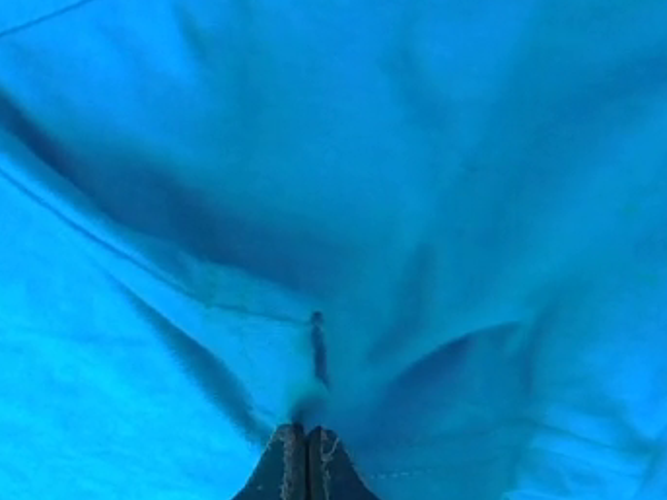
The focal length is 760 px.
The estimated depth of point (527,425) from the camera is 18.6 cm.
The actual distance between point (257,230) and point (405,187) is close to 3.3 cm.
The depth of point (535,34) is 15.1 cm.
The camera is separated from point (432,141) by 15.9 cm.
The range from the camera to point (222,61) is 15.2 cm.
